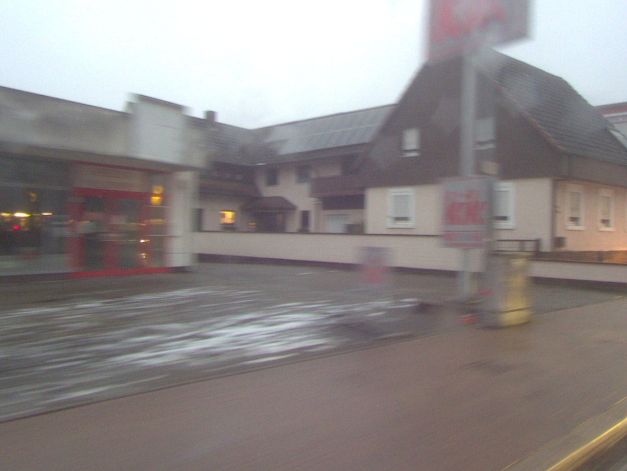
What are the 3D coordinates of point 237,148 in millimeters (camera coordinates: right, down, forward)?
(-5332, -5802, 33080)

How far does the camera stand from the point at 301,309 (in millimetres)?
8430

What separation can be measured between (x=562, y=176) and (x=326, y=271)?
8829 millimetres

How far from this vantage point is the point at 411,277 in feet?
46.3

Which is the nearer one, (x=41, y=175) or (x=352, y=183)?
(x=41, y=175)

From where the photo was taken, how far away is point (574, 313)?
841cm

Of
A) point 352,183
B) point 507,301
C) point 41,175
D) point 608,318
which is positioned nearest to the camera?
point 507,301

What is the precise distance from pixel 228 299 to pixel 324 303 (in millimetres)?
2061

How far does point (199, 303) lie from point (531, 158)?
1302cm

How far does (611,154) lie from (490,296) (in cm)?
1428

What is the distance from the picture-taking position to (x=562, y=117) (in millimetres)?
18029

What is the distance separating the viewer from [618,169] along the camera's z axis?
18004mm

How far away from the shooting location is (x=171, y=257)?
1472 cm

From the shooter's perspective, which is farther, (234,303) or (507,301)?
(234,303)

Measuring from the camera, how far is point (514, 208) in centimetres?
1713

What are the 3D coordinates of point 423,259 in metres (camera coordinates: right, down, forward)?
(3.67, 0.78, 15.77)

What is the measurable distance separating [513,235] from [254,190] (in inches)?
725

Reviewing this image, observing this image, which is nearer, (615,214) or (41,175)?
(41,175)

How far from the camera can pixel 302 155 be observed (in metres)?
28.1

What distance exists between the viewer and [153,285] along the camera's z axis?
1207 centimetres

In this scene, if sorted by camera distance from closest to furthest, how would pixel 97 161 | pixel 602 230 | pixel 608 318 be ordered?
1. pixel 608 318
2. pixel 97 161
3. pixel 602 230

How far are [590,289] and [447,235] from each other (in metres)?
6.27

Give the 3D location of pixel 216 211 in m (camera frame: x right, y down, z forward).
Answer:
(-6.05, -1.44, 29.69)
